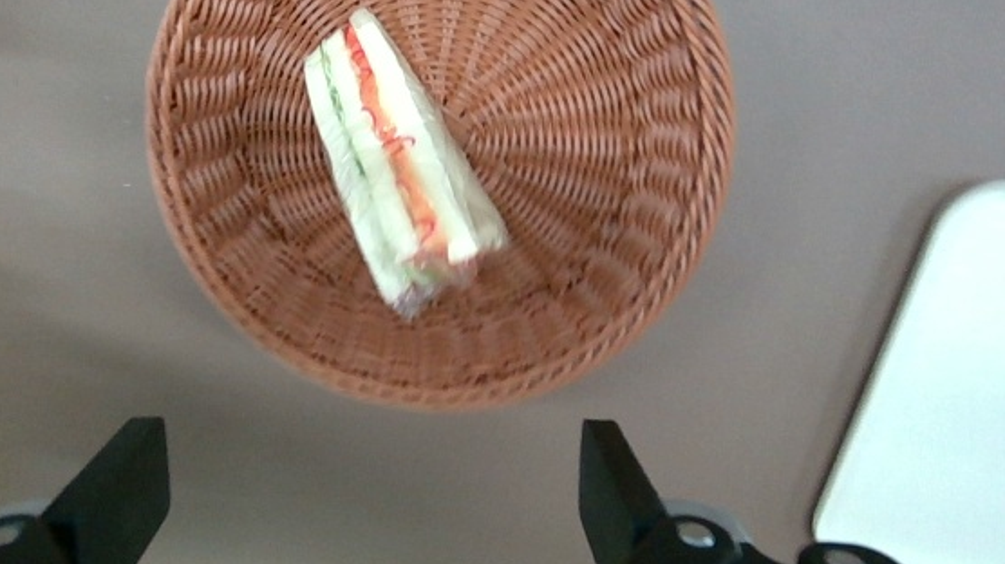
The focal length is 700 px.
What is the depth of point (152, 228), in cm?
42.8
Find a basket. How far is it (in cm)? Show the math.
Pixel: (548, 13)
Opposite edges: (149, 117), (732, 117)
Size in pixels = 732 − 149 = 583 px
Physical size ≈ 28.9 cm
Depth = focal length × physical size ÷ size in pixels = 700 × 28.9 ÷ 583 = 34.7 cm
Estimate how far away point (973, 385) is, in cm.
42.4
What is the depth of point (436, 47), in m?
0.38
